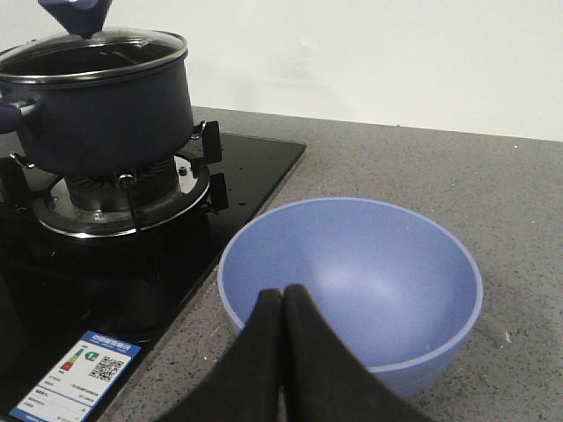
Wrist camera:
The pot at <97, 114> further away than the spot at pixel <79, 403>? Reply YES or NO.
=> YES
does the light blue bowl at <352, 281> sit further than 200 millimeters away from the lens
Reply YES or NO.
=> YES
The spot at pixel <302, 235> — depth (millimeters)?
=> Somewhere near 333 millimeters.
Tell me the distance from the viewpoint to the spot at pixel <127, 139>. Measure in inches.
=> Roughly 14.4 inches from the viewpoint.
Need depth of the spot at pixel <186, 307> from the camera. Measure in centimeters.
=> It's roughly 33.0 centimeters from the lens.
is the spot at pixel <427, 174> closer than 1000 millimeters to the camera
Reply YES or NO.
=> YES
